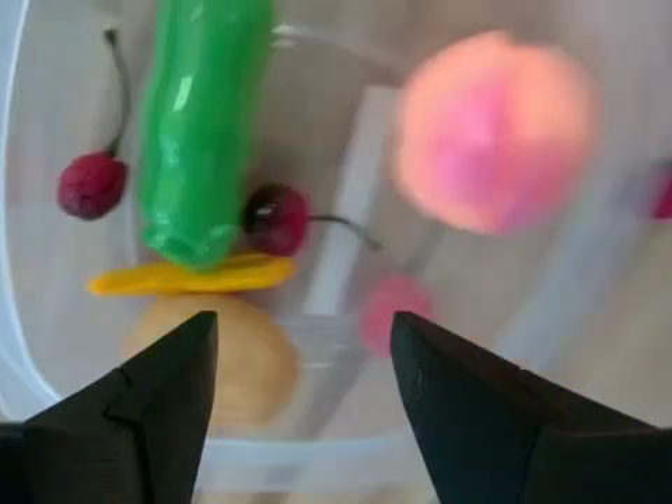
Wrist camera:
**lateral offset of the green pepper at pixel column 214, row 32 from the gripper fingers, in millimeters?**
I'd say 24 millimeters to the left.

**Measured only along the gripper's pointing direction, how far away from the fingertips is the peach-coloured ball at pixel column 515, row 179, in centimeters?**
Looks like 1.7 centimeters.

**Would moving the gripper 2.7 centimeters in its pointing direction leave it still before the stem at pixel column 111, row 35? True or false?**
true

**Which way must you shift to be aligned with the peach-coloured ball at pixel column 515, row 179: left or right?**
The peach-coloured ball at pixel column 515, row 179? right.

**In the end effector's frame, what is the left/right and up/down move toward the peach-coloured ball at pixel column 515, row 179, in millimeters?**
Move 51 millimeters to the right and 35 millimeters up.

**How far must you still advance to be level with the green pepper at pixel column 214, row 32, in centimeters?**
Roughly 2.5 centimeters.

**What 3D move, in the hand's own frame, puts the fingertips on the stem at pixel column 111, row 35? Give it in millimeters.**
In the gripper's own frame, the offset from the fingertips to the stem at pixel column 111, row 35 is 56 millimeters to the left, 71 millimeters up and 44 millimeters forward.

